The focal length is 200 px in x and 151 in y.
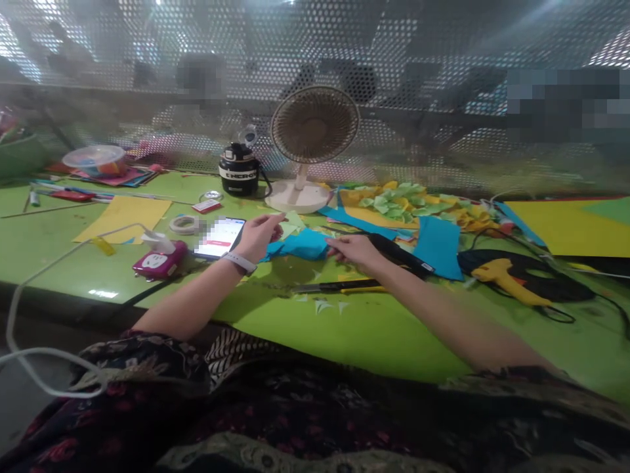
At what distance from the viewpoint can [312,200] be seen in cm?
59.5

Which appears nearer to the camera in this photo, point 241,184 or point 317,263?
point 317,263

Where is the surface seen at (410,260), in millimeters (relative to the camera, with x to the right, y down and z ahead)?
(180, 63, 449)

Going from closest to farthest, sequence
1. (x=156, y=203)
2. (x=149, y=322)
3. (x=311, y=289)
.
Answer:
(x=149, y=322), (x=311, y=289), (x=156, y=203)

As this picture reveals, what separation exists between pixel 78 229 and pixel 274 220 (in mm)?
478

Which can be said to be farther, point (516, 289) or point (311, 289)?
point (516, 289)

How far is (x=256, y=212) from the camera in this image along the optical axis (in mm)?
545

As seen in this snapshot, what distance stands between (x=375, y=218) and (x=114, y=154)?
82.3cm

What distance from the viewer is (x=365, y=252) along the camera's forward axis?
37.4 centimetres

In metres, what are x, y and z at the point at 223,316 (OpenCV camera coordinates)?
(-0.143, 0.168, 0.297)

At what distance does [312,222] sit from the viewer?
1.797 ft

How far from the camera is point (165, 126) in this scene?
99.4cm

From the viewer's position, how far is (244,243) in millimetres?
316

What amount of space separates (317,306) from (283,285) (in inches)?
2.88

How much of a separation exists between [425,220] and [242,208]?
0.471m

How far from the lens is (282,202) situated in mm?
558

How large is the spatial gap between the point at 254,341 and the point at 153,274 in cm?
30.8

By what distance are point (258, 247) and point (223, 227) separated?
0.633 ft

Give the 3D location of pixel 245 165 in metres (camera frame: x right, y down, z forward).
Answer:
(-0.189, -0.256, 0.533)

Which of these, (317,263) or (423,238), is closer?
(317,263)

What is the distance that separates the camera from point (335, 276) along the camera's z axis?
416 mm

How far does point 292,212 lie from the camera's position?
1.664ft

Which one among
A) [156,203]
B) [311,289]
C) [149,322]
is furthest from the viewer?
[156,203]
